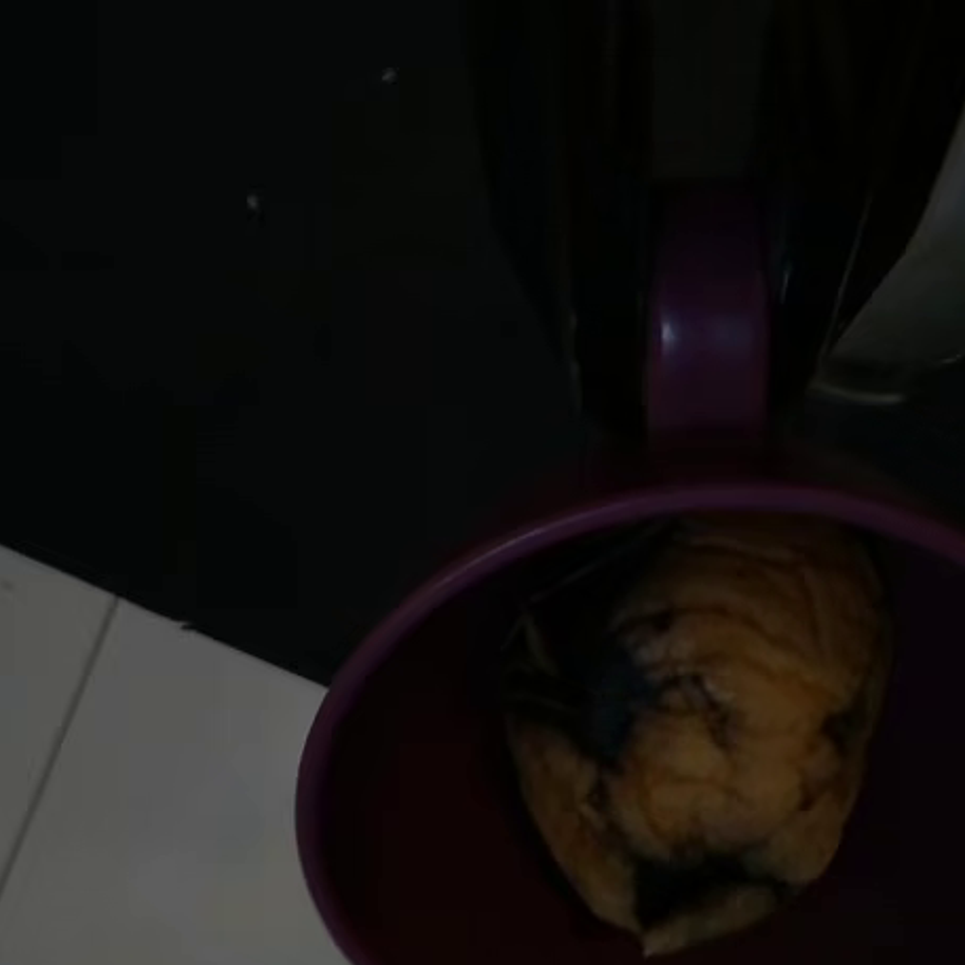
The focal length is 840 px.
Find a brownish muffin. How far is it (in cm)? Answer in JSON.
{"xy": [693, 765], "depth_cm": 9.7}
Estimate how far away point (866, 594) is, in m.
0.104
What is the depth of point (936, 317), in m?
0.191
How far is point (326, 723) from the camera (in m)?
0.087
